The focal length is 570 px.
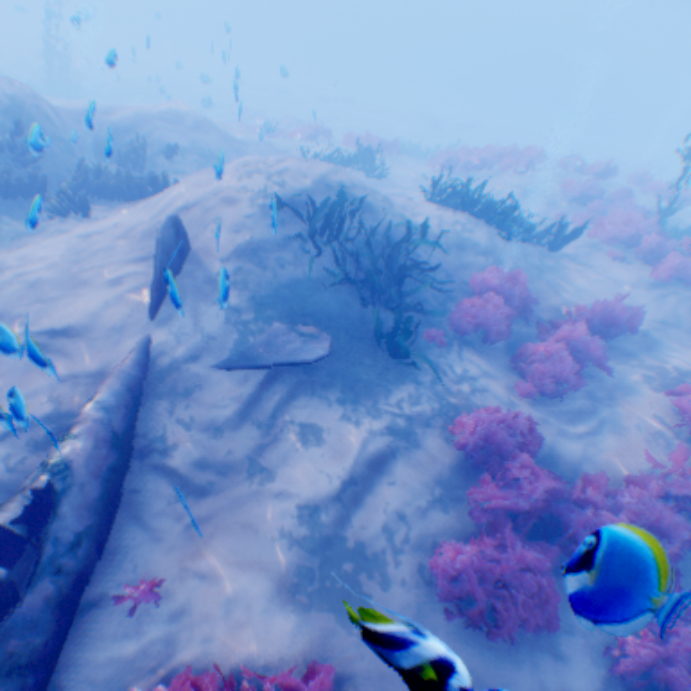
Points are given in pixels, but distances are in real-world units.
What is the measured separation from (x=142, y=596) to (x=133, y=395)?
8.93 feet

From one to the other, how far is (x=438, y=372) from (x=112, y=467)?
5125 millimetres

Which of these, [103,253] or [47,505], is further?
[103,253]

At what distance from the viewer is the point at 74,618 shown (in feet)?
17.5

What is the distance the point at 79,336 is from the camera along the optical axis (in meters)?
8.03

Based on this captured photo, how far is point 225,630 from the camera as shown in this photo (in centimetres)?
564

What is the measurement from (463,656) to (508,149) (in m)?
23.4

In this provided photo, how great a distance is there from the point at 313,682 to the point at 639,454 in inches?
252

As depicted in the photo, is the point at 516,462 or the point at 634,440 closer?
the point at 516,462

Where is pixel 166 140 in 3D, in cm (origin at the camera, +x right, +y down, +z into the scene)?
(-552, -610, 1760)

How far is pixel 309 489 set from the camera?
7104 millimetres

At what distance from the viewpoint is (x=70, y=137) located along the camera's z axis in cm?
1550

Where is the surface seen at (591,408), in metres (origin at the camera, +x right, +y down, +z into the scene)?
(3.92, 1.09, 9.87)

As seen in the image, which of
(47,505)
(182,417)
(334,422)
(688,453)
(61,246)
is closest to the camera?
(47,505)

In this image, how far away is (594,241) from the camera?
1809 cm

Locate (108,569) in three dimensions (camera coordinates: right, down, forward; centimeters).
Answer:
(-260, 247, 580)

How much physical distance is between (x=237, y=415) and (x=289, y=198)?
5.03 m

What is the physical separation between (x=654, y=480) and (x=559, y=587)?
2442 millimetres

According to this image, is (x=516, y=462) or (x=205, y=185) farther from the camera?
(x=205, y=185)

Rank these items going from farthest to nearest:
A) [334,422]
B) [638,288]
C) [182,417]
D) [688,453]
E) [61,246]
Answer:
[638,288], [61,246], [688,453], [334,422], [182,417]

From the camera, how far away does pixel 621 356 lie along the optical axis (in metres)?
11.5

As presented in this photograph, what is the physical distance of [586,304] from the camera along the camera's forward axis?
510 inches

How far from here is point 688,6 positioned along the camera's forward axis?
66.3 m
